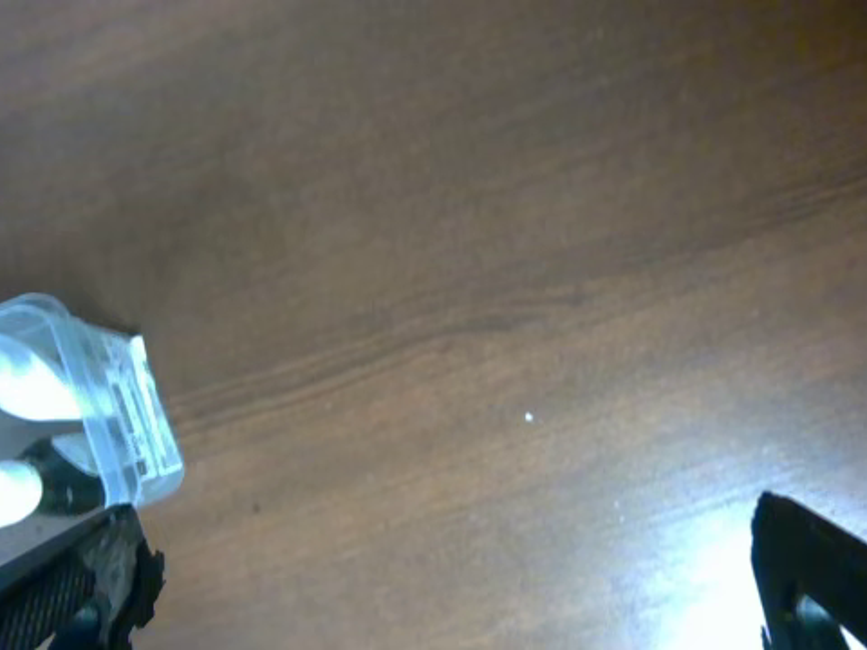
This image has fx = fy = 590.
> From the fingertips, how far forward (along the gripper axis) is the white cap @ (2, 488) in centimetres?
Approximately 15.3 cm.
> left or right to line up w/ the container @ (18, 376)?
For the container @ (18, 376), it's left.
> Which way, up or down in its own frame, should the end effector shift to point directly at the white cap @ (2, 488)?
Shift down.
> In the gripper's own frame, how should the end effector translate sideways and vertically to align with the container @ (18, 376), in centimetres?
Move the gripper 21.6 cm left and 8.3 cm down.
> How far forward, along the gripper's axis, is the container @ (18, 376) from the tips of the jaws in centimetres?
It's 19.5 cm.
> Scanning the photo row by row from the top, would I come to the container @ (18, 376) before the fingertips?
Yes.
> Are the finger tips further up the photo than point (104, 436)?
No.
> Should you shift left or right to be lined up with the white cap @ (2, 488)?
left
